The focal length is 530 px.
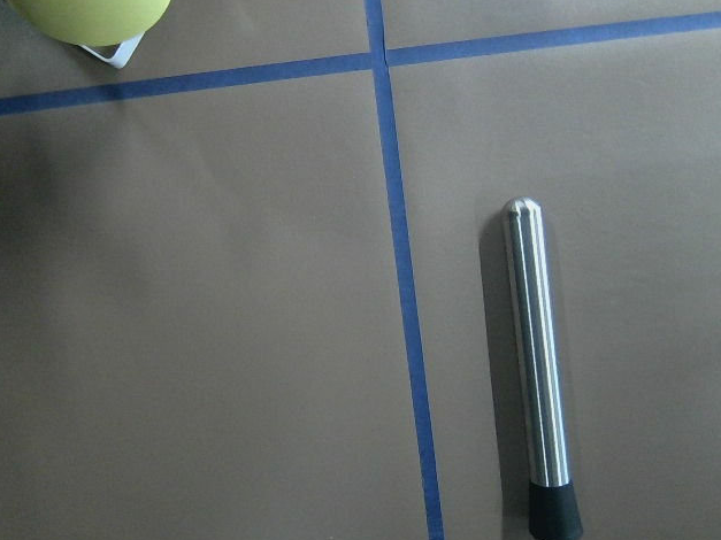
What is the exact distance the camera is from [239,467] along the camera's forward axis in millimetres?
337

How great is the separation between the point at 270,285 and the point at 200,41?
15.0 centimetres

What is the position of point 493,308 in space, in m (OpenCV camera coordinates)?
(0.083, 0.024, 0.333)

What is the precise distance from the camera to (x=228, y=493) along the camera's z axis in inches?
13.31

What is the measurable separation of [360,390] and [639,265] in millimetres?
191

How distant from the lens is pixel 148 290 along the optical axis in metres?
0.33

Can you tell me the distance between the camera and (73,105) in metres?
0.32

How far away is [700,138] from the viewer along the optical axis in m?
0.33

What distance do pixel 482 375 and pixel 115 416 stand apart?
0.23 m

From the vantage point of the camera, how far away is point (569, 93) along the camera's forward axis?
0.32 metres

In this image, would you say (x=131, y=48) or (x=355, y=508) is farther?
(x=355, y=508)

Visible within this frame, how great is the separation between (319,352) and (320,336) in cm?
1.0

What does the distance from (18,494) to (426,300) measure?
0.932 ft

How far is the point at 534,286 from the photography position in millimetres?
315

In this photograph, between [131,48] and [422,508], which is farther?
[422,508]

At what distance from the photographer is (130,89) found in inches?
12.53

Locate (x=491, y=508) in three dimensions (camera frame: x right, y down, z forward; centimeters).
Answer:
(8.4, 15.4, 34.3)

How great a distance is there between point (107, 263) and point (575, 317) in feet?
0.95

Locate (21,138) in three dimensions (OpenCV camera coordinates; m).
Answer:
(-0.202, -0.079, 0.319)

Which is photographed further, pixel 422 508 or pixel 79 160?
pixel 422 508

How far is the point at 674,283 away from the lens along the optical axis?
0.33 m
